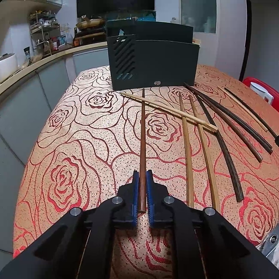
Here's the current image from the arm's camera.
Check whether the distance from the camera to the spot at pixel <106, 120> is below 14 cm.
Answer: no
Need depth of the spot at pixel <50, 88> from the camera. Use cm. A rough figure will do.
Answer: 71 cm
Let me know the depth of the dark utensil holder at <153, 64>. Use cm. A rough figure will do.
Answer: 26 cm
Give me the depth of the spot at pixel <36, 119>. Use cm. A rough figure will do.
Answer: 57 cm
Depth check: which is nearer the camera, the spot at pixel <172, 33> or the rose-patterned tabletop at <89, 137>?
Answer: the rose-patterned tabletop at <89, 137>
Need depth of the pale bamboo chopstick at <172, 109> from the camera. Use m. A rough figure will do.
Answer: 0.21 m
